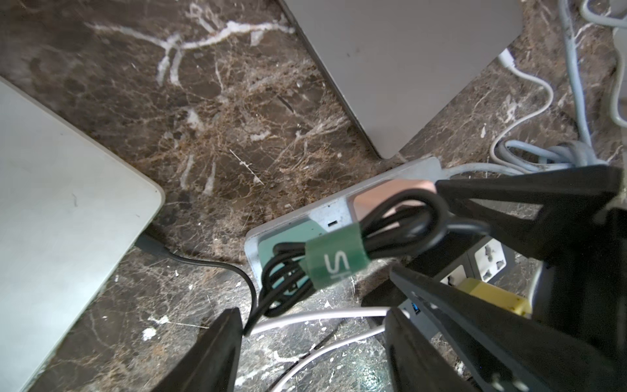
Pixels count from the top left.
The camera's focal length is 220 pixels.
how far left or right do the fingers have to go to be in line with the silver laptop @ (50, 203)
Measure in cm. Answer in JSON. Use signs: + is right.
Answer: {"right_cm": -15.1}
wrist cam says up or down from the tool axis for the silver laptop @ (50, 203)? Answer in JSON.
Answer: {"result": "up"}
